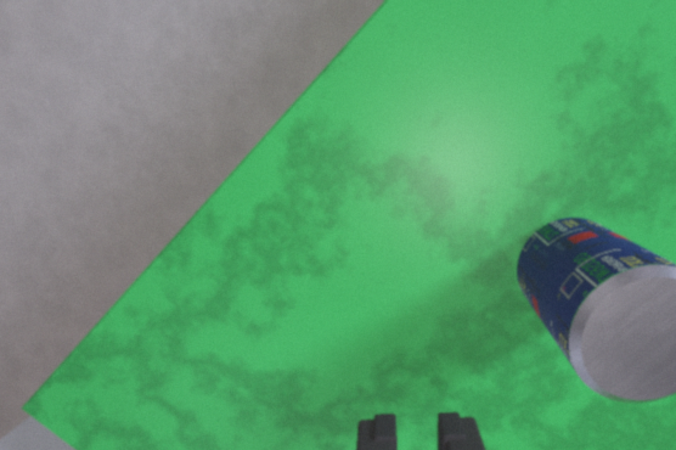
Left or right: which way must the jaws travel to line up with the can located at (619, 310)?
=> right
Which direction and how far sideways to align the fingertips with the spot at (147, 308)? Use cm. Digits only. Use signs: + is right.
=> -17.7
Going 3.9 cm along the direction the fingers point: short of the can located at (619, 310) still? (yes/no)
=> yes
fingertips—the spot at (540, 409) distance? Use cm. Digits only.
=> 22.7
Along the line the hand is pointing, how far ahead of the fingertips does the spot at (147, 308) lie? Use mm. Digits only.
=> 193
